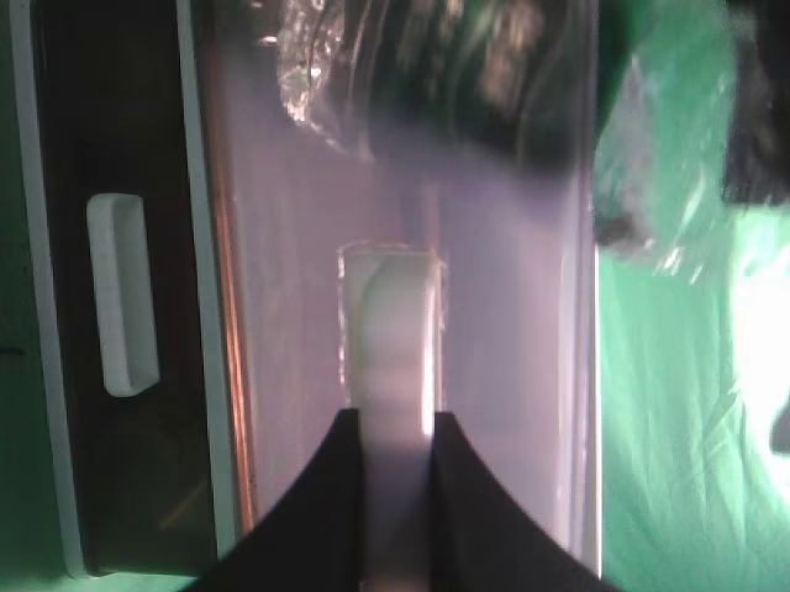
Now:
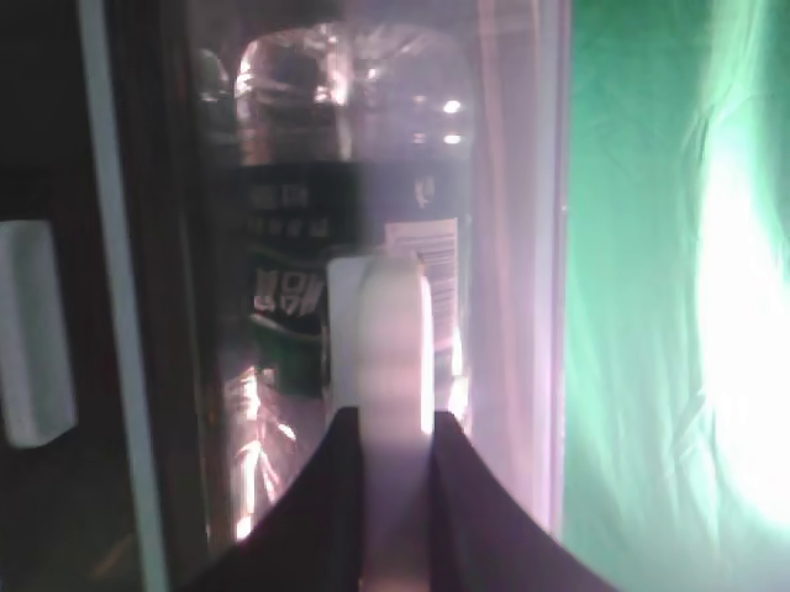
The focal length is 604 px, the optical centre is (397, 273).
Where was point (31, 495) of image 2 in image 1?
[114, 445]
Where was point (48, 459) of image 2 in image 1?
[132, 412]
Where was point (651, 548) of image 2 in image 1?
[677, 542]
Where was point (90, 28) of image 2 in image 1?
[189, 24]
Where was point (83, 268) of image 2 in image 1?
[172, 239]
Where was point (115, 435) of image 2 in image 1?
[194, 392]
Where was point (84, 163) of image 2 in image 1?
[178, 145]
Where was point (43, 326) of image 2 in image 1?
[137, 289]
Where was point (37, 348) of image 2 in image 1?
[131, 308]
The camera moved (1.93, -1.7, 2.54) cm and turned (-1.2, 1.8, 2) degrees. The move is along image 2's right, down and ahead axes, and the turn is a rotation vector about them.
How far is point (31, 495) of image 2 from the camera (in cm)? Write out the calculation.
Match in image 1: (114, 445)
Lens distortion: small
Without the rotation = (114, 445) rotated by (1.2, -1.8, -2) degrees = (98, 444)
Parallax in x = 98 - 31 = 67 px
Pixels from centre = 98 - 397 = -299 px
Depth = (focal length · move right - pixels from centre · move ahead) / parallax = (604 · 1.93 - (-299) · 2.54) / 67 = (1165.72 - (-759.46)) / 67 = 1925.18 / 67 = 28.7 cm
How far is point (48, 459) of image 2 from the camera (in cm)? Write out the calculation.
Match in image 1: (132, 412)
Lens distortion: small
Without the rotation = (132, 412) rotated by (1.2, -1.8, -2) degrees = (115, 410)
Parallax in x = 115 - 48 = 67 px
Pixels from centre = 115 - 397 = -282 px
Depth = (focal length · move right - pixels from centre · move ahead) / parallax = (604 · 1.93 - (-282) · 2.54) / 67 = (1165.72 - (-716.28)) / 67 = 1882 / 67 = 28.1 cm
